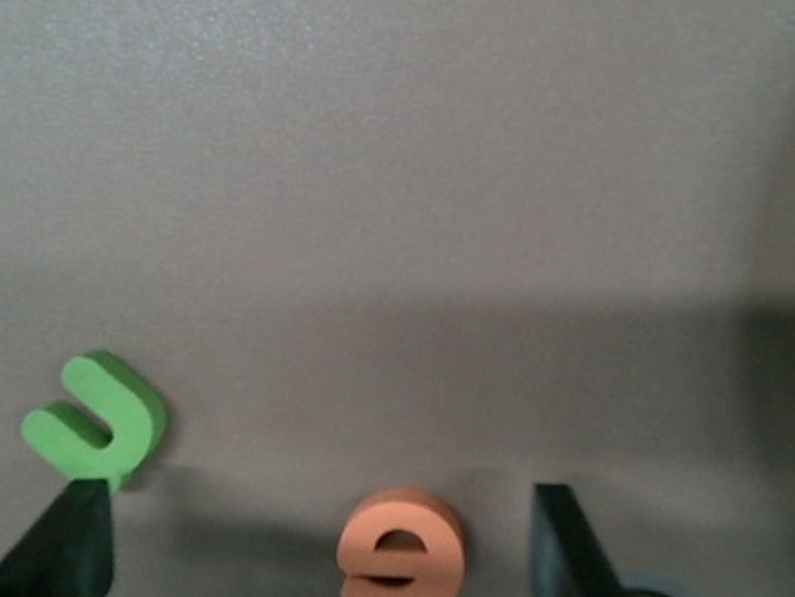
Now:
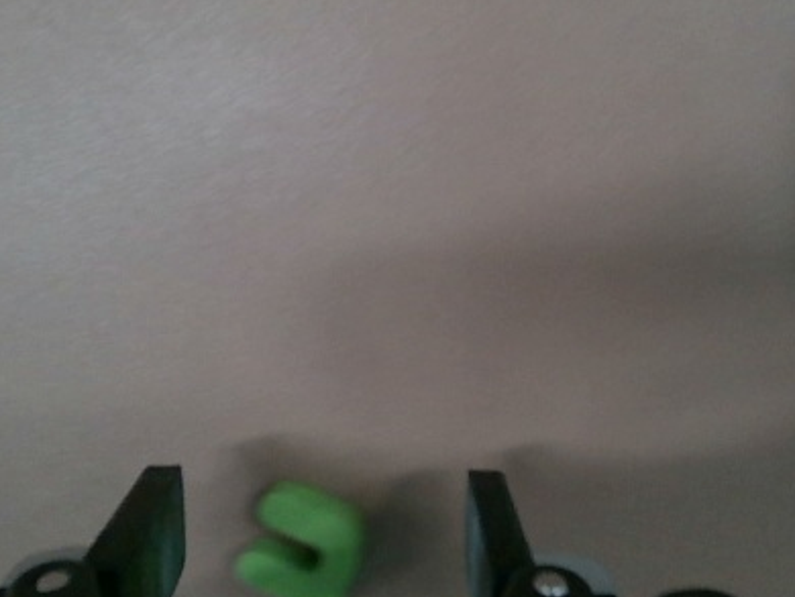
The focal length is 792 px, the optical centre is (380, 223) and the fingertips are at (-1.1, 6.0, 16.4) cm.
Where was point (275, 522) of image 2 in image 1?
[77, 390]
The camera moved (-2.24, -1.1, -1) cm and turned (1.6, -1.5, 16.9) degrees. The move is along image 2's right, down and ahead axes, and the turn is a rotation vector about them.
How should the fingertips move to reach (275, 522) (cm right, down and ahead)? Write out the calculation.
Match in image 1: (77, 390)
Lens distortion: small
Corrected for the turn = (77, 390) rotated by (-1.6, 1.5, -16.9) degrees = (163, 489)
Shift in x = 163 − 275 = -112 px
Pixels from centre = 163 − 380 = -217 px
Depth = (focal length × move right − pixels from centre × move ahead) ÷ shift = (792 × (-2.24) − (-217) × (-1)) ÷ (-112) = (-1774.08 − 217) ÷ (-112) = -1991.08 ÷ (-112) = 17.8 cm
Right of the camera = (x − centre x) × depth ÷ focal length = (275 − 380) × 17.8 ÷ 792 = -2.4 cm
Down from the camera = (y − centre y) × depth ÷ focal length = (522 − 223) × 17.8 ÷ 792 = 6.7 cm
From the fingertips = (right, down, depth) − fingertips = (-2.4, 6.7, 17.8) − (-1.1, 6.0, 16.4) = (-1.3, 0.7, 1.4) cm
Between the fingers? maybe
